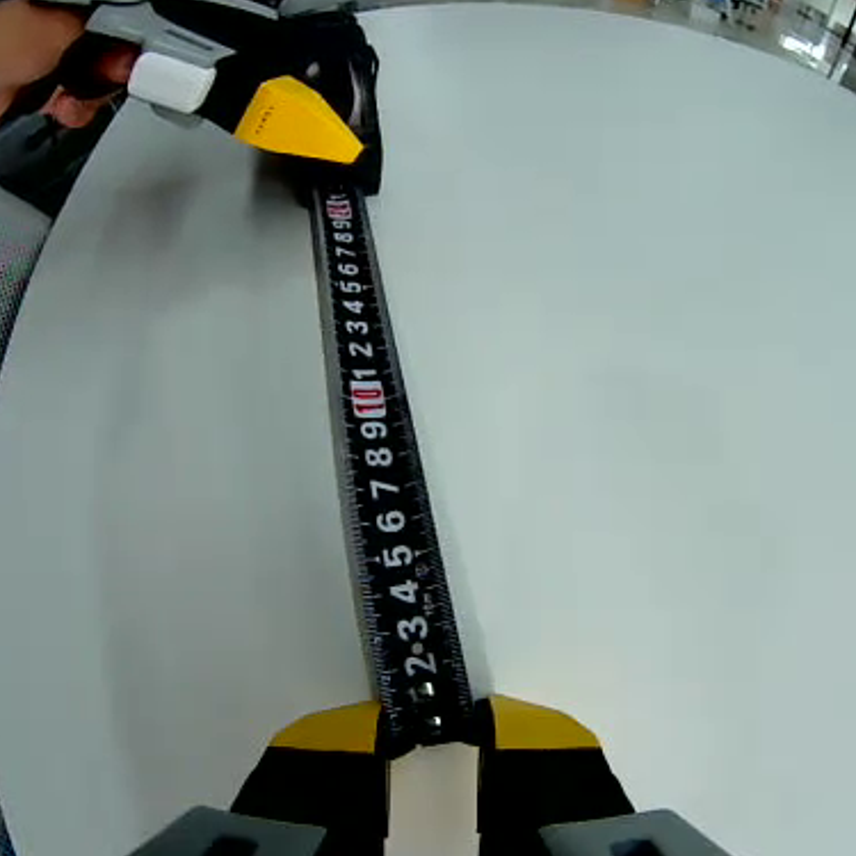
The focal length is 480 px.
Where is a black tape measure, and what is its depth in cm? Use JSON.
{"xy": [409, 622], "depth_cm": 10.9}
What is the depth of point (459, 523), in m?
0.14
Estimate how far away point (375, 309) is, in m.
0.15
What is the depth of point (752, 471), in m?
0.14
